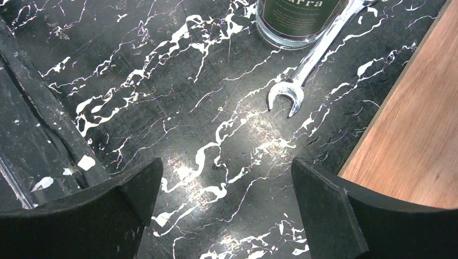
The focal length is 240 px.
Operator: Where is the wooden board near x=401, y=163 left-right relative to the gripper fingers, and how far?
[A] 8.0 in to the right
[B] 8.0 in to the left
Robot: A
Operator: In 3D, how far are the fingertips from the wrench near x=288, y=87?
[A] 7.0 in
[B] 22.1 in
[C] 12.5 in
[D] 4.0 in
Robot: A
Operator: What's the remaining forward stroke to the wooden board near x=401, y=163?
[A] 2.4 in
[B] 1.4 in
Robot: A
